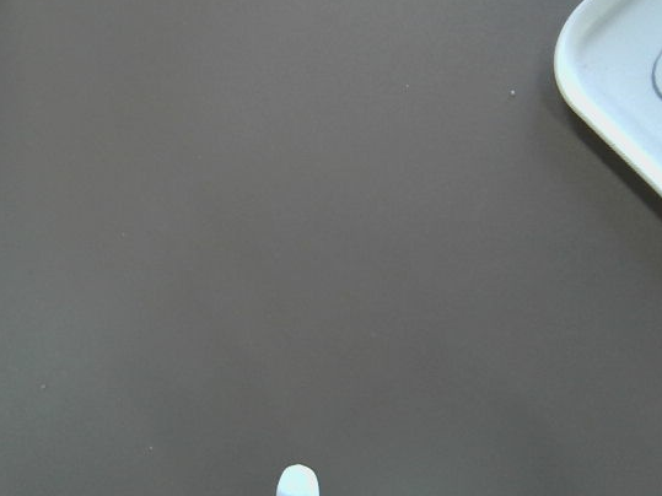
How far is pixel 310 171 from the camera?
30.8cm

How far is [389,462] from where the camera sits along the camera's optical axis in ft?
0.906

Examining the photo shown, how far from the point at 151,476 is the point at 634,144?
0.305m

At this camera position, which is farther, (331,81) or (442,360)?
(331,81)

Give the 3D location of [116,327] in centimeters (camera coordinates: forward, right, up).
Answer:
(35.1, -13.4, -4.9)

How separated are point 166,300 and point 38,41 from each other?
22.6cm

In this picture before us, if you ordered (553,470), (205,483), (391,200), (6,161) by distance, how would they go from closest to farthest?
(553,470) → (391,200) → (205,483) → (6,161)

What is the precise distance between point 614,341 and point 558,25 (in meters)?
0.145

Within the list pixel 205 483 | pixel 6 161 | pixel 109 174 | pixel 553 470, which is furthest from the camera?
pixel 6 161

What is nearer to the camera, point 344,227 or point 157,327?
point 344,227

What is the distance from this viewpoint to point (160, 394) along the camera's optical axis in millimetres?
333

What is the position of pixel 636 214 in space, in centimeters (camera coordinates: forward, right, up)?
(24.5, 13.0, 1.4)

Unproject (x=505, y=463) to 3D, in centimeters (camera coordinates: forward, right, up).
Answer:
(25.6, 7.7, -9.6)

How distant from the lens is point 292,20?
32.2cm

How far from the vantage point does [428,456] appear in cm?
26.9

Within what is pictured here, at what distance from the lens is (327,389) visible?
29.2 cm

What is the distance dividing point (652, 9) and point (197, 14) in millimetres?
249

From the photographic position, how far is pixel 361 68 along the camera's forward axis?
0.302 m

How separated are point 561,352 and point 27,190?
35.6cm

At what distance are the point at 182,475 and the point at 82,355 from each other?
10.3cm

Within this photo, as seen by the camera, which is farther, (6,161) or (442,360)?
(6,161)

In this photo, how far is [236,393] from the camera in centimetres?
31.3

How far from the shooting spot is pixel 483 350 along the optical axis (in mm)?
264
